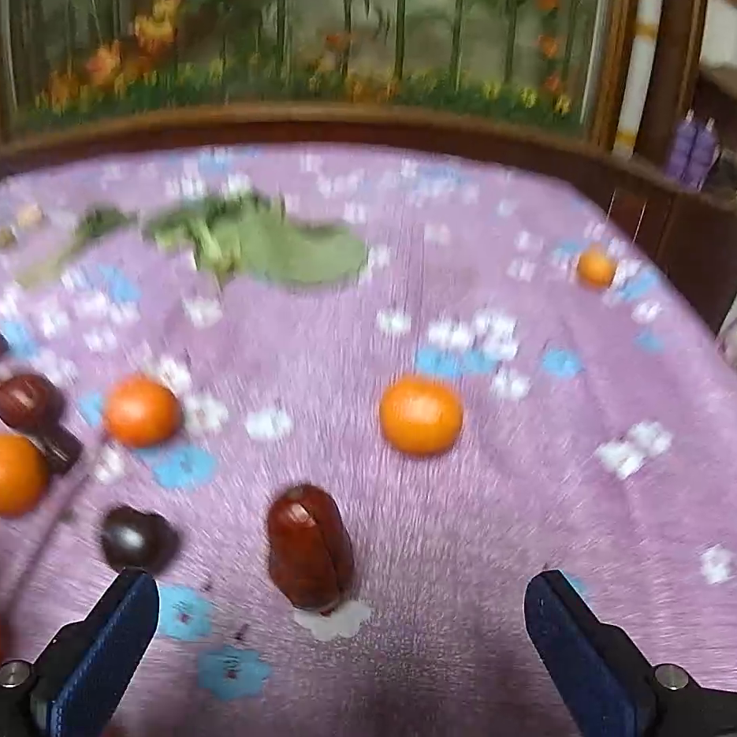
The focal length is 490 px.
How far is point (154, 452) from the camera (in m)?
0.207
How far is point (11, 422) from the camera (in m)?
0.198
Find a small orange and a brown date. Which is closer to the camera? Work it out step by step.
Small orange: pixel (421, 411), depth ≈ 19.7 cm
Brown date: pixel (311, 553), depth ≈ 13.7 cm
Depths: 13.7 < 19.7
Answer: brown date
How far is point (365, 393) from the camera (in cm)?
24.1
